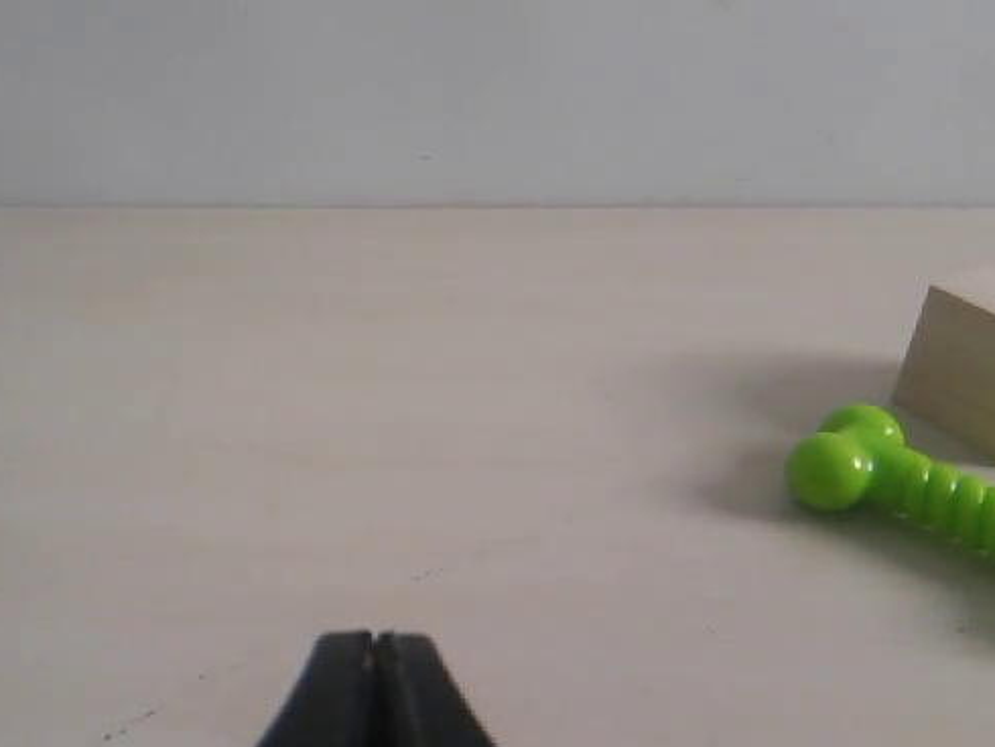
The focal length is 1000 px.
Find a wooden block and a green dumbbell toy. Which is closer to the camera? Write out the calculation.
Wooden block: pixel (961, 380), depth ≈ 43.2 cm
Green dumbbell toy: pixel (857, 461), depth ≈ 38.6 cm
Compare the depths: 38.6 < 43.2
Closer: green dumbbell toy
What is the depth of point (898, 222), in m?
0.62
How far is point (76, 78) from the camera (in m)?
0.63
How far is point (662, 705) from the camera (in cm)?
32.9
